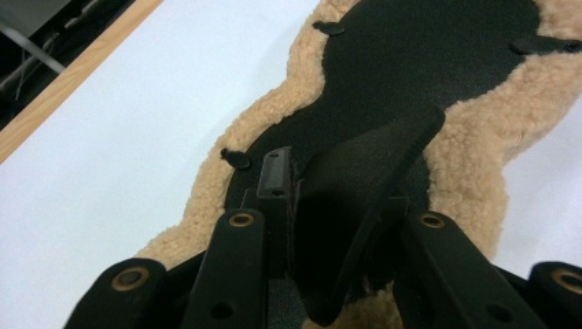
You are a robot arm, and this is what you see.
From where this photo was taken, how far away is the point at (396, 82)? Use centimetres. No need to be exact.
~14 cm
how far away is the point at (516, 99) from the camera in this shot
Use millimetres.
~107 mm
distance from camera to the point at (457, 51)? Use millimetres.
~134 mm
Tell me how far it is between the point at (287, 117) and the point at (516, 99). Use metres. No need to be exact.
~0.09 m
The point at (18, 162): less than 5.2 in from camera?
no
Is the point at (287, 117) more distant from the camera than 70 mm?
yes
